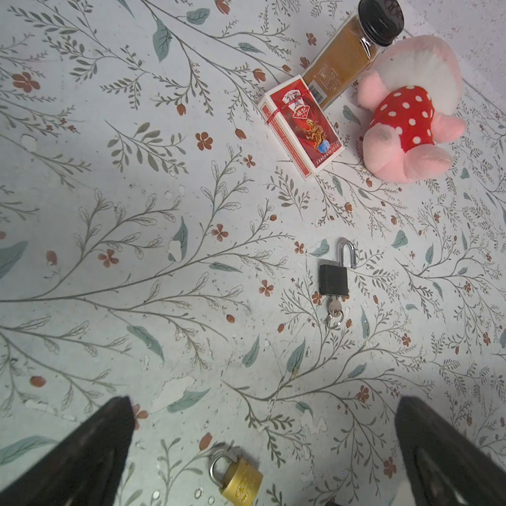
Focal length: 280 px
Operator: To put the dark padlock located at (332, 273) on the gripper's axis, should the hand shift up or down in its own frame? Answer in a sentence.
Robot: In the gripper's frame, pointing straight at the dark padlock located at (332, 273) requires the gripper to move down.
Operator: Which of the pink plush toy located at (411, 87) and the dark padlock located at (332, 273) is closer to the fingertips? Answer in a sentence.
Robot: Of the dark padlock located at (332, 273) and the pink plush toy located at (411, 87), the fingers are closer to the dark padlock.
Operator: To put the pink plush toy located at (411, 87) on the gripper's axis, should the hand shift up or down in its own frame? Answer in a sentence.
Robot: In the gripper's frame, the vertical direction toward the pink plush toy located at (411, 87) is up.
